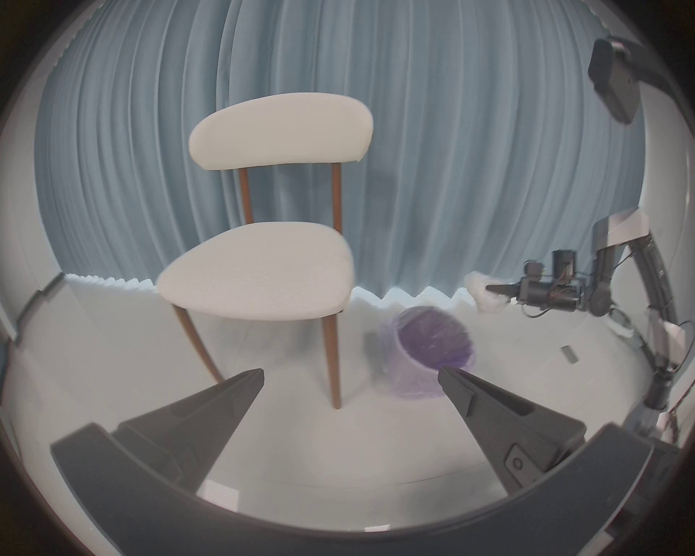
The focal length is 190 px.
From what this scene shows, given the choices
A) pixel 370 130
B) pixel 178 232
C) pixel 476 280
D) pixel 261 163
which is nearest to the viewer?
pixel 370 130

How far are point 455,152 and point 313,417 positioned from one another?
975mm

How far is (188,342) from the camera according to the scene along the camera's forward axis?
0.628 meters

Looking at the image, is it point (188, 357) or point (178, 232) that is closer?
point (188, 357)

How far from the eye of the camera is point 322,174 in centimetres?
64.0

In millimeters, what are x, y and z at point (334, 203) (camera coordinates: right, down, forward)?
(-40, -231, 558)

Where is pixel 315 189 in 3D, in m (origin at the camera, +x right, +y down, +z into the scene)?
(-0.125, -0.345, 0.684)

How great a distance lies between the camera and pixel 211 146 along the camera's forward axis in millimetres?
354

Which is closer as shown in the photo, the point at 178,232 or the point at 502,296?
the point at 502,296

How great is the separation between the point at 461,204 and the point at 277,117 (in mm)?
751

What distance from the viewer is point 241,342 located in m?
0.671

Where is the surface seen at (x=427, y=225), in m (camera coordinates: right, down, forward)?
(0.323, -0.214, 0.703)

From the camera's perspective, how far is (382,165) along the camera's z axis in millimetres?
597

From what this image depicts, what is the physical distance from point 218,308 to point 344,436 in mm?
481

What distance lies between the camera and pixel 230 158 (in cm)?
40.0

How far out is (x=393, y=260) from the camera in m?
0.805

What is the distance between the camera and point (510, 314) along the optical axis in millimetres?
843

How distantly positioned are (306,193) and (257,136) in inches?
12.45

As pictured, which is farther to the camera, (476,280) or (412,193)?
(412,193)

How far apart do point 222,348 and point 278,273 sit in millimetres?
578

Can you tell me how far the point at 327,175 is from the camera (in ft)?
2.083

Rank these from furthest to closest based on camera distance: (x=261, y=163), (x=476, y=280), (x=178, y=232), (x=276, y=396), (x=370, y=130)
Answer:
1. (x=178, y=232)
2. (x=276, y=396)
3. (x=261, y=163)
4. (x=476, y=280)
5. (x=370, y=130)

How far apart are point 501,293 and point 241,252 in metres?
0.585
